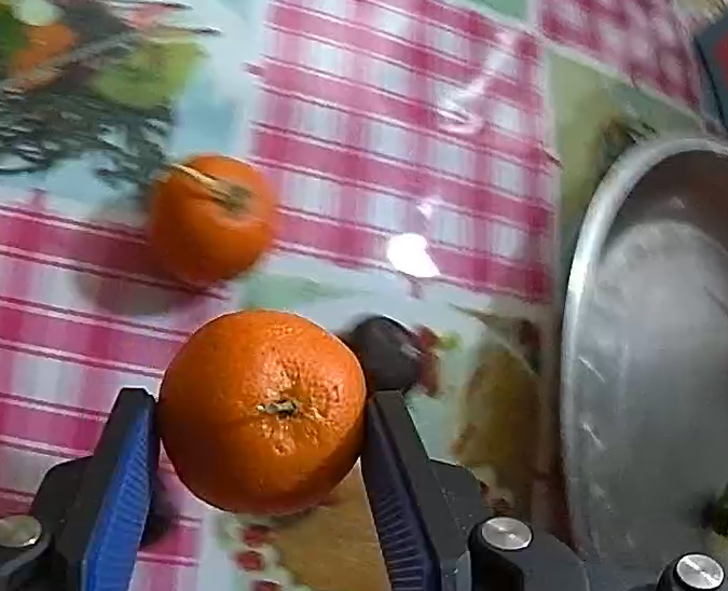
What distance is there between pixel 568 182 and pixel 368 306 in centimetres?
11.1

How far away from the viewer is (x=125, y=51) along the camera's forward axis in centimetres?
19.4

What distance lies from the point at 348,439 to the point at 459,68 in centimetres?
18.2

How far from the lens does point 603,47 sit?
0.976ft

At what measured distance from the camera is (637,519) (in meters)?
0.25

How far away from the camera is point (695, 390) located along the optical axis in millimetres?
278

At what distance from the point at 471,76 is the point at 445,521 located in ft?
0.68

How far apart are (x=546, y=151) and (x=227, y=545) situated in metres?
0.19

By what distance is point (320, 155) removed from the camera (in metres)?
0.22

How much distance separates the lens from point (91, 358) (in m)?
0.17

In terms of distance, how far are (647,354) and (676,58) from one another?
0.18 m

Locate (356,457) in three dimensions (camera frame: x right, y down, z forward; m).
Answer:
(-0.001, 0.031, 0.123)

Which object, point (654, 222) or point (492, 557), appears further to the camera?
point (654, 222)

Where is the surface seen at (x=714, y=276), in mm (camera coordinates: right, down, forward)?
(176, -5, 299)

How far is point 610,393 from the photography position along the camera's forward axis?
25.3 cm

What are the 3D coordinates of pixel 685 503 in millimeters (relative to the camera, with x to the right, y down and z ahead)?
(147, 94, 264)

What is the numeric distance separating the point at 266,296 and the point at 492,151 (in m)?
0.11

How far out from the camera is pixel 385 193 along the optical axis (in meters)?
0.22

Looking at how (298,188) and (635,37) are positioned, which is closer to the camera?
(298,188)

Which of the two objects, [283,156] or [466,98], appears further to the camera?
[466,98]

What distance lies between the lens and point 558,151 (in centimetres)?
26.7

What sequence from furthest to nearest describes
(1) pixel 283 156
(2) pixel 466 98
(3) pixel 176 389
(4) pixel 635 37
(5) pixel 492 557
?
(4) pixel 635 37 → (2) pixel 466 98 → (1) pixel 283 156 → (3) pixel 176 389 → (5) pixel 492 557

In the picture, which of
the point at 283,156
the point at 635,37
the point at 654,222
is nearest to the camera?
the point at 283,156
